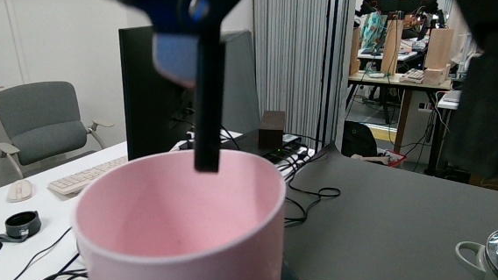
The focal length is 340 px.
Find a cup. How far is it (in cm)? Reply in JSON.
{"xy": [184, 262], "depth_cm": 8.2}
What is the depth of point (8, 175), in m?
2.050
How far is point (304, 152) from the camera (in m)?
1.187
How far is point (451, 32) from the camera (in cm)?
216.3
